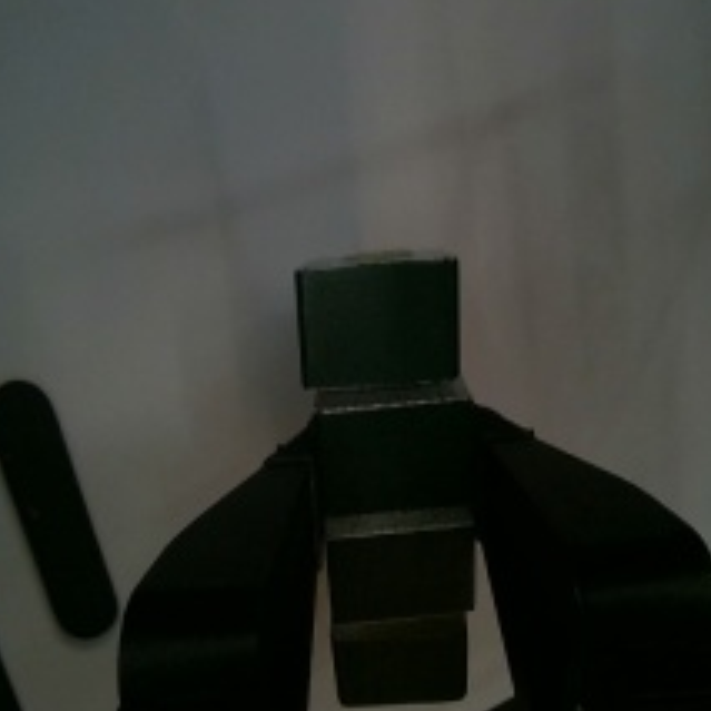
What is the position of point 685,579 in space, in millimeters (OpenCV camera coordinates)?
(46, 23, 70)

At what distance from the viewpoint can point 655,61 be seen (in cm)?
19.3

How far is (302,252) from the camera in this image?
188 mm

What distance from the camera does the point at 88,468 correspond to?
7.61 inches

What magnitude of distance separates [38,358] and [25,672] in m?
0.094

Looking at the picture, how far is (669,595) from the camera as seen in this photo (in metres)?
0.070

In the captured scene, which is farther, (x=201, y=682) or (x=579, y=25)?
(x=579, y=25)

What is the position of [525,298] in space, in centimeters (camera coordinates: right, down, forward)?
(6.7, -1.7, 20.3)

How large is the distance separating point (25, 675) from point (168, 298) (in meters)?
0.124

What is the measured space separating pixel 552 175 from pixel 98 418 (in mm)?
180

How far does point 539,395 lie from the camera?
8.32 inches

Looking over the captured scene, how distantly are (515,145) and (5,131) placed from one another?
6.76 inches

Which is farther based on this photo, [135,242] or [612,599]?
[135,242]

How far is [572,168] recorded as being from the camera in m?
0.197

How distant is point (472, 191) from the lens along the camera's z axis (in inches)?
7.57

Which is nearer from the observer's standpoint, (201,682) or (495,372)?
(201,682)

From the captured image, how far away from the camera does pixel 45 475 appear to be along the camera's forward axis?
19.1cm

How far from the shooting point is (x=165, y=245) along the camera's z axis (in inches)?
7.16

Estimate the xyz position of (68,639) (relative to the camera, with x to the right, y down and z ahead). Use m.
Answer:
(-0.109, 0.081, 0.204)

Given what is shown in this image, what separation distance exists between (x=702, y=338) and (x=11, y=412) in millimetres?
273

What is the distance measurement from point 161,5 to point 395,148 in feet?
0.272
